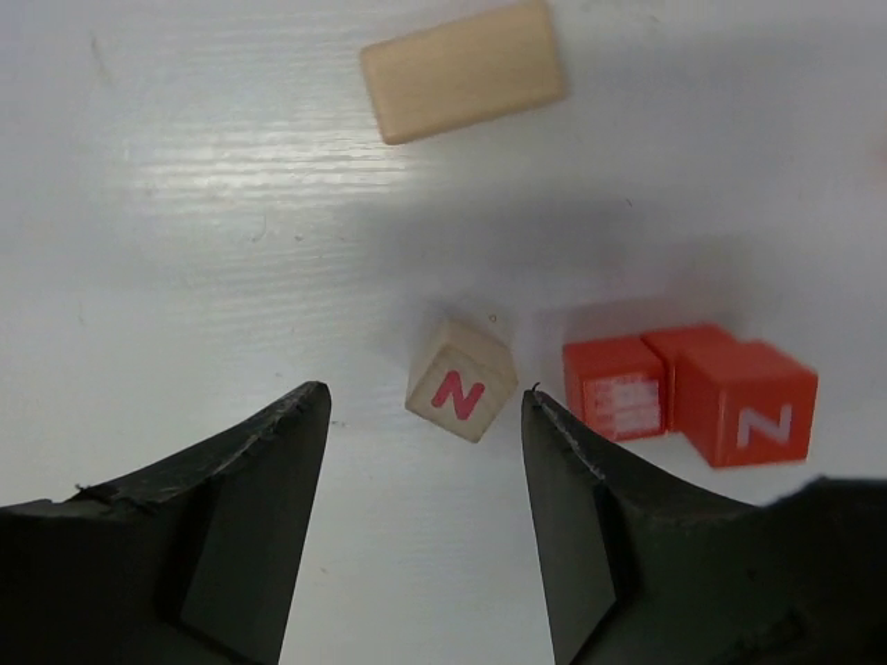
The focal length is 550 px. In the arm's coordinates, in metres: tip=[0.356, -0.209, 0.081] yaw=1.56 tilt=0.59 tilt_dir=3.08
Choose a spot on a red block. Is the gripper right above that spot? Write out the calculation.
Red block: pixel (667, 342)
Going straight down, the gripper lands at: (422, 340)
Error right in the image ≈ 0.089 m
Error up in the image ≈ 0.001 m
Image right, in the arm's axes = (cos(yaw), sin(yaw)) = (cos(1.56), sin(1.56)) = (0.011, 1.000)
Image up, in the arm's axes = (-sin(yaw), cos(yaw)) = (-1.000, 0.011)
Move = error right × image right + error up × image up = 0.089 × (0.011, 1.000) + 0.001 × (-1.000, 0.011) = (0.000, 0.089) m
Goal = tip + move = (0.356, -0.209) + (0.000, 0.089) = (0.356, -0.120) m
Length of the move = √(0.000² + 0.089²) = 0.089 m
Lined up (within 0.02 m)? 0.089 ≥ 0.02, so no
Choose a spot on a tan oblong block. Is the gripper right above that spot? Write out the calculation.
Tan oblong block: pixel (488, 65)
Going straight down, the gripper lands at: (422, 340)
Error right in the image ≈ 0.020 m
Error up in the image ≈ 0.091 m
Image right, in the arm's axes = (cos(yaw), sin(yaw)) = (cos(1.56), sin(1.56)) = (0.011, 1.000)
Image up, in the arm's axes = (-sin(yaw), cos(yaw)) = (-1.000, 0.011)
Move = error right × image right + error up × image up = 0.020 × (0.011, 1.000) + 0.091 × (-1.000, 0.011) = (-0.091, 0.021) m
Goal = tip + move = (0.356, -0.209) + (-0.091, 0.021) = (0.265, -0.188) m
Length of the move = √((-0.091)² + 0.021²) = 0.093 m
Lined up (within 0.02 m)? 0.093 ≥ 0.02, so no
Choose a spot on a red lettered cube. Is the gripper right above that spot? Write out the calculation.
Red lettered cube: pixel (743, 398)
Going straight down, the gripper lands at: (422, 340)
Error right in the image ≈ 0.093 m
Error up in the image ≈ -0.002 m
Image right, in the arm's axes = (cos(yaw), sin(yaw)) = (cos(1.56), sin(1.56)) = (0.011, 1.000)
Image up, in the arm's axes = (-sin(yaw), cos(yaw)) = (-1.000, 0.011)
Move = error right × image right + error up × image up = 0.093 × (0.011, 1.000) + (-0.002) × (-1.000, 0.011) = (0.003, 0.093) m
Goal = tip + move = (0.356, -0.209) + (0.003, 0.093) = (0.359, -0.116) m
Length of the move = √(0.003² + 0.093²) = 0.093 m
Lined up (within 0.02 m)? 0.093 ≥ 0.02, so no
